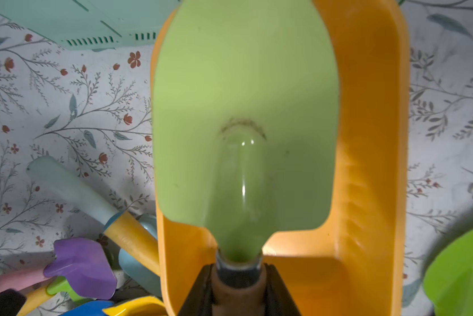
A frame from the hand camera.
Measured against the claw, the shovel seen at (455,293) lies right.
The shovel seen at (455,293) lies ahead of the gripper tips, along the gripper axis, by 4.5cm.
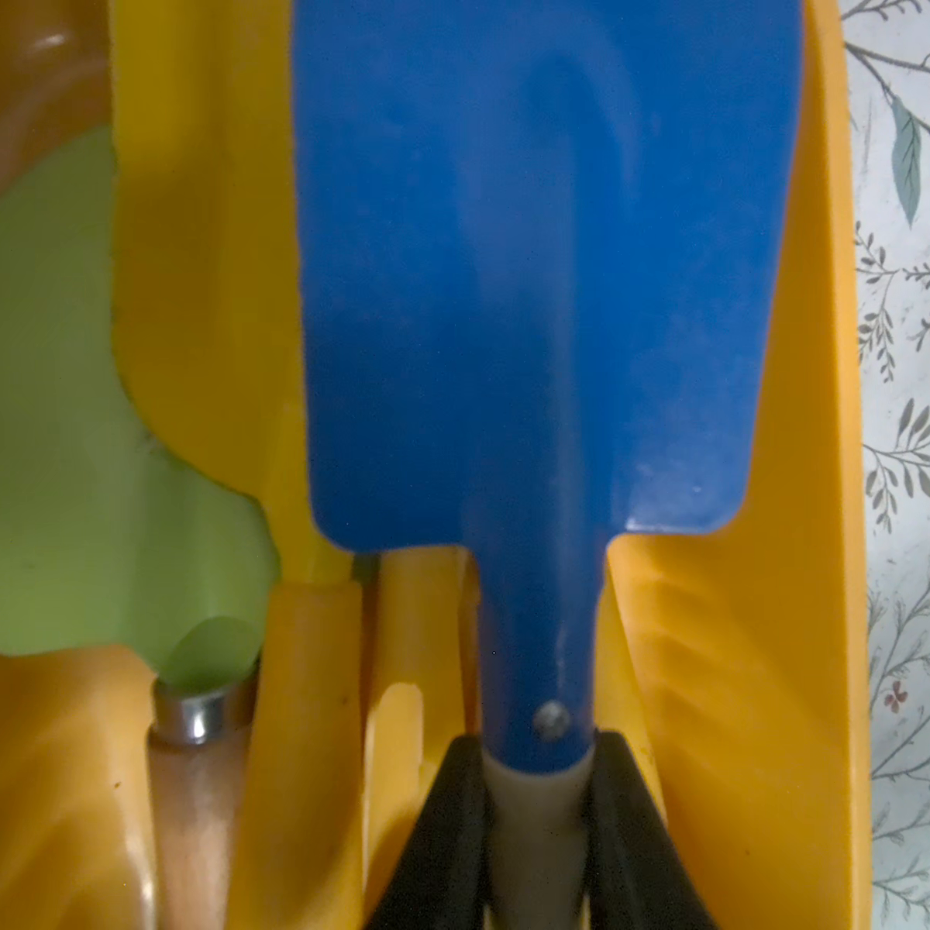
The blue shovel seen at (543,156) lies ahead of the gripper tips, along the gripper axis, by 1.3cm.
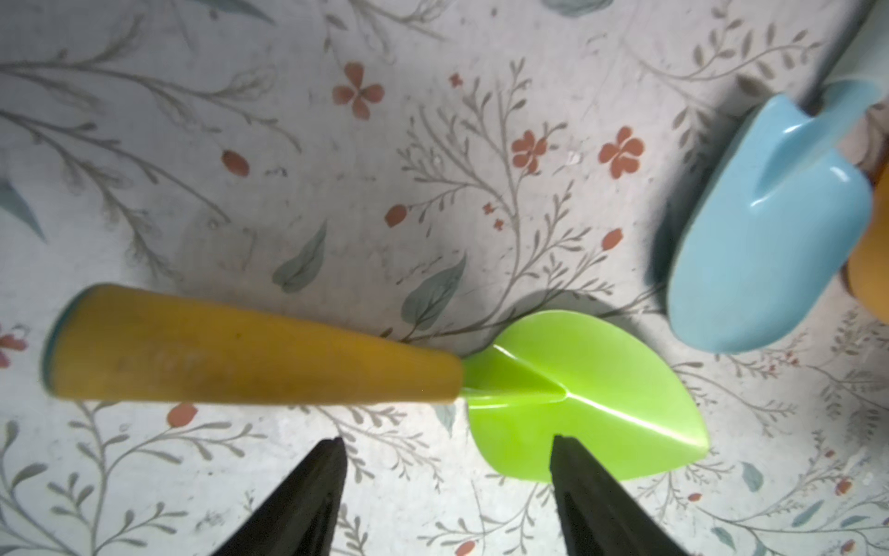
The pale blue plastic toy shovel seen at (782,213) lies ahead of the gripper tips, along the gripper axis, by 6.3cm.
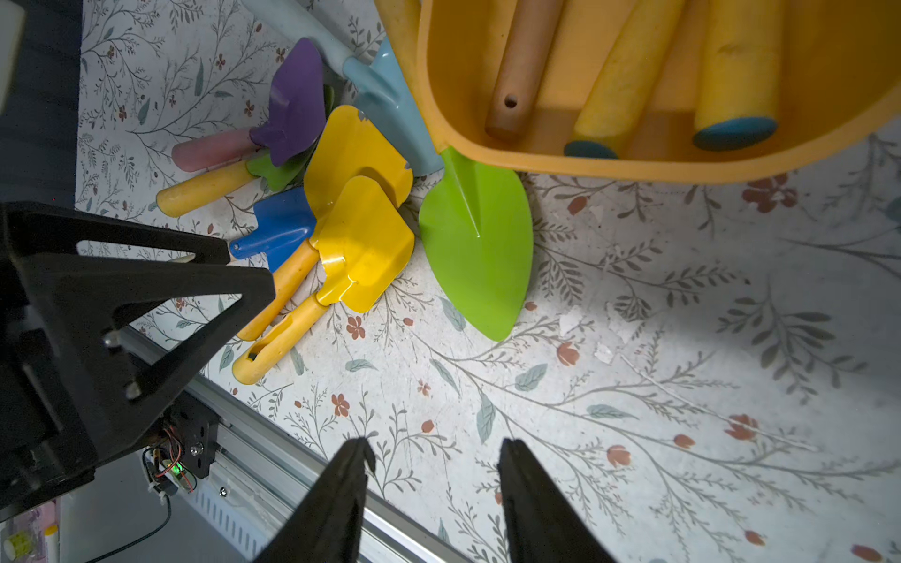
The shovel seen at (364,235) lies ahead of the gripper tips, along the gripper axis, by 15.4cm.
